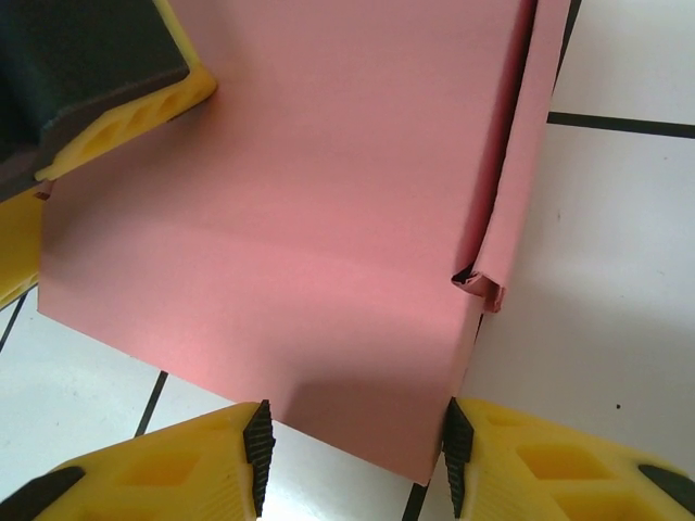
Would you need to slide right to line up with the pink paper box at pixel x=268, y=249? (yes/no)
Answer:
No
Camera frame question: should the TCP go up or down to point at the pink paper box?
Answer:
up
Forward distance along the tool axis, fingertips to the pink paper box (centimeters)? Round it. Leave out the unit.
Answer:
3
